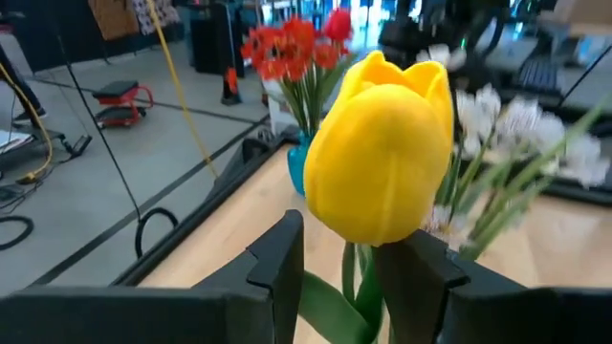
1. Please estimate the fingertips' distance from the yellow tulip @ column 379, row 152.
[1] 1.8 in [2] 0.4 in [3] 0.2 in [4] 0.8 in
[1] 1.8 in
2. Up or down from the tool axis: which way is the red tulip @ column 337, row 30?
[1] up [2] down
[1] up
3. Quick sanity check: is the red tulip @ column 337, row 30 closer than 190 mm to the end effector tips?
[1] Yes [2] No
[2] No
